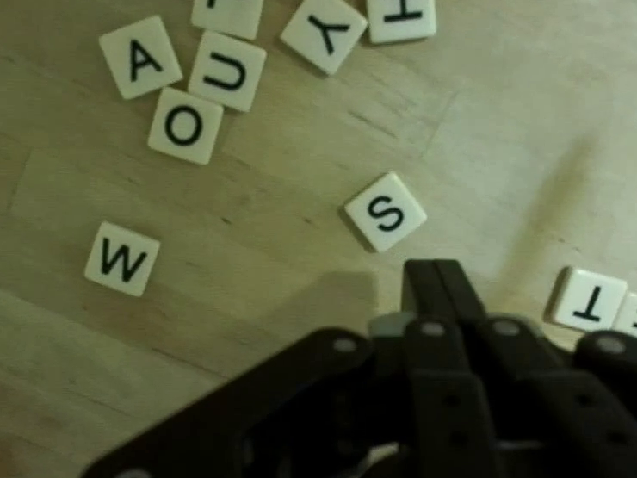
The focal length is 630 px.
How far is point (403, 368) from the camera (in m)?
0.114
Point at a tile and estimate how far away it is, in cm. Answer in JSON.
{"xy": [227, 71], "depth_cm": 18.1}
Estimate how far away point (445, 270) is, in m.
0.158
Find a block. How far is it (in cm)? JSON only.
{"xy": [327, 26], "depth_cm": 17.9}
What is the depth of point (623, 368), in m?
0.113
